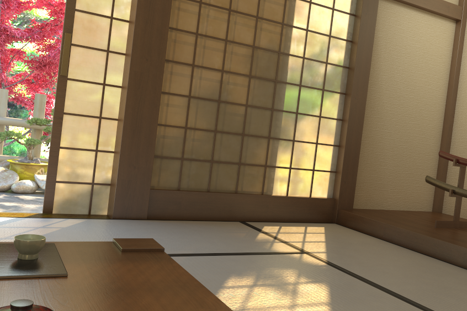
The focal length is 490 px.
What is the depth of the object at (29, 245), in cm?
125.9
